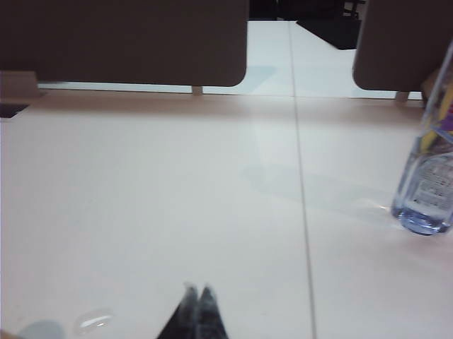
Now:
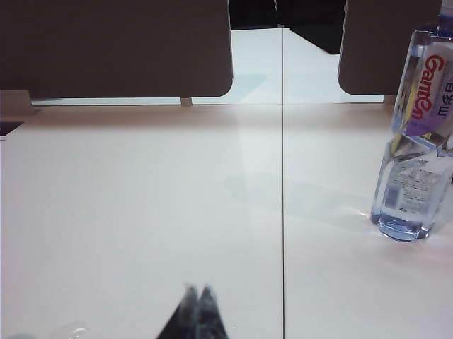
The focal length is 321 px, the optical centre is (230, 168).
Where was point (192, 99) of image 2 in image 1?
[204, 88]
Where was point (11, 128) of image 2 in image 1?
[17, 111]
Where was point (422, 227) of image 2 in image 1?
[443, 222]
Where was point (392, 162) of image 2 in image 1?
[420, 157]
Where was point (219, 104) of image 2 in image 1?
[231, 94]
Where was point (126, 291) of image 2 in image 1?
[150, 277]
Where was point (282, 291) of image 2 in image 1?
[308, 281]
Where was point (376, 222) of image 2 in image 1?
[397, 216]
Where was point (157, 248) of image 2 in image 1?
[179, 236]
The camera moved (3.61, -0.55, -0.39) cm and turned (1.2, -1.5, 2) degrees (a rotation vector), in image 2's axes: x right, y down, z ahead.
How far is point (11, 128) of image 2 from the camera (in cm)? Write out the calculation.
In image 1: (17, 111)
Lens distortion: small
Without the rotation = (17, 111) rotated by (-1.2, 1.5, -2) degrees = (28, 126)
Disparity in x = 28 - 11 = 17 px
Pixels from centre = 28 - 230 = -202 px
Depth = (focal length × move right - pixels from centre × move ahead) / disparity = (321 × 3.61 - (-202) × (-0.39)) / 17 = (1158.81 - 78.78) / 17 = 1080.03 / 17 = 63.5 cm
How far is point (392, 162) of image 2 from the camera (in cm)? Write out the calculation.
In image 1: (420, 157)
Lens distortion: small
Without the rotation = (420, 157) rotated by (-1.2, 1.5, -2) degrees = (431, 157)
Disparity in x = 431 - 392 = 39 px
Pixels from centre = 431 - 230 = 201 px
Depth = (focal length × move right - pixels from centre × move ahead) / disparity = (321 × 3.61 - 201 × (-0.39)) / 39 = (1158.81 - (-78.39)) / 39 = 1237.2 / 39 = 31.7 cm
